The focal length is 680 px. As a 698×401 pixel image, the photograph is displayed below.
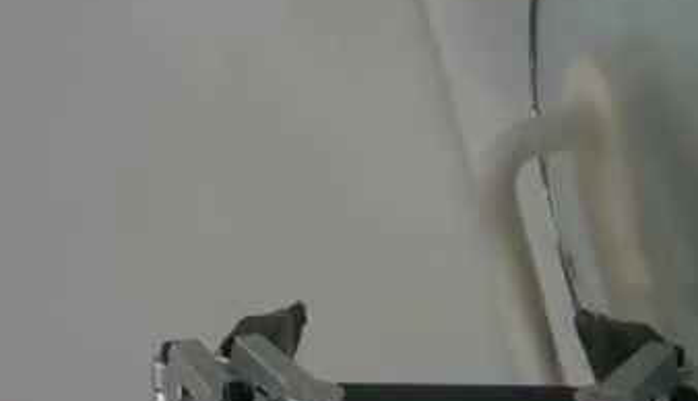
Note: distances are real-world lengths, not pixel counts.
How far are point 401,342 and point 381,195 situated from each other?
117mm

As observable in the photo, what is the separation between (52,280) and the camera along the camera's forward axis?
21.68 inches

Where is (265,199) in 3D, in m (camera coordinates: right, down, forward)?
(-0.065, -0.002, 0.555)

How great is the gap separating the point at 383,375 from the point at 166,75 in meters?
0.298

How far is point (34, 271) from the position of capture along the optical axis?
552mm

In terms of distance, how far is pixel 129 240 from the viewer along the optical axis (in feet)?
1.815

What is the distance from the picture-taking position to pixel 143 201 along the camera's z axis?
557 mm

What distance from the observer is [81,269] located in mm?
551

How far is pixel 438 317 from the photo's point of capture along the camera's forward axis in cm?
54.1

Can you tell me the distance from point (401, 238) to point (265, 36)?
20.3cm

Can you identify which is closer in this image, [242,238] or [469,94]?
[469,94]

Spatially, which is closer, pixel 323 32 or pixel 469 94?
pixel 469 94

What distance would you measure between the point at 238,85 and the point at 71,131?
0.450 ft

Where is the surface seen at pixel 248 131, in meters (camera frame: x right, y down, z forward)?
(-0.080, -0.057, 0.562)

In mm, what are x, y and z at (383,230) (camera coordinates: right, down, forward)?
(29, 23, 550)

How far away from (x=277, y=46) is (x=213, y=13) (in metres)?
0.061

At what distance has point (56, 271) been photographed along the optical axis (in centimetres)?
55.1

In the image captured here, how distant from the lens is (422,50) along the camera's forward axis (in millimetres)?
559

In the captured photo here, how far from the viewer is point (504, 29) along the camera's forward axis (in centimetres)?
35.5

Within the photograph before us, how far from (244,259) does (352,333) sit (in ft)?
0.336
